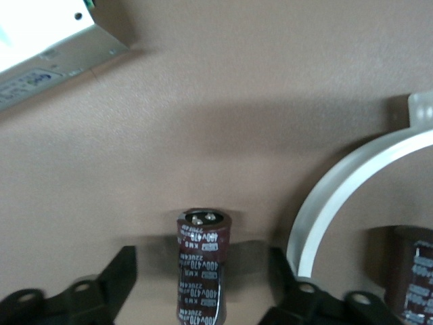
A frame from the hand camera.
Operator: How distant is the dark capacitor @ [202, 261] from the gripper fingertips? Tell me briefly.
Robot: Right now, the dark capacitor @ [202, 261] is 3.3cm from the gripper tips.
